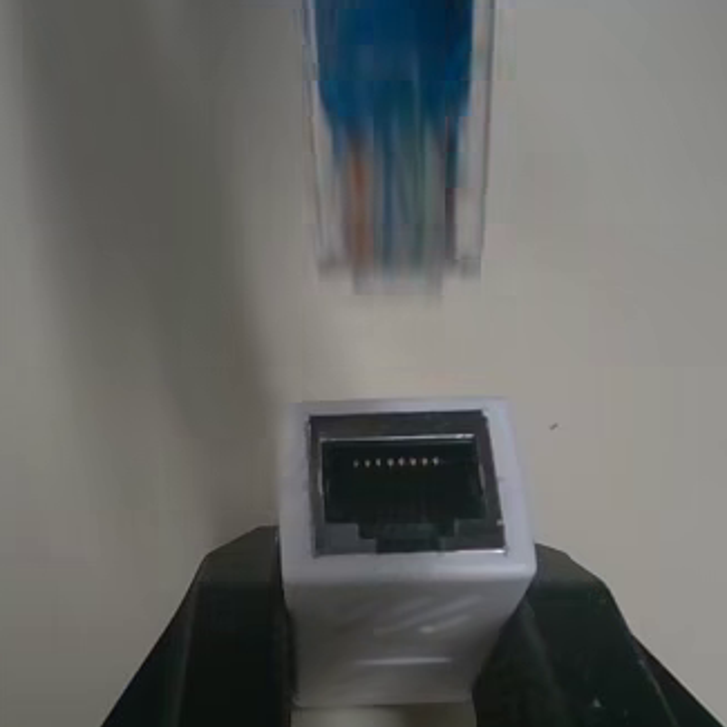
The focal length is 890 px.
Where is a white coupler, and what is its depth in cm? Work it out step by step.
Pixel: (403, 542)
Opposite edges: (283, 556), (533, 546)
Size in pixels = √((533 − 283)² + (556 − 546)²) = 250 px
Physical size ≈ 2.1 cm
Depth = focal length × physical size ÷ size in pixels = 890 × 2.1 ÷ 250 = 7.5 cm
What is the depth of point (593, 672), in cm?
6.9
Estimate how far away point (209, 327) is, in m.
0.12
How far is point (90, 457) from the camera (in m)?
0.11
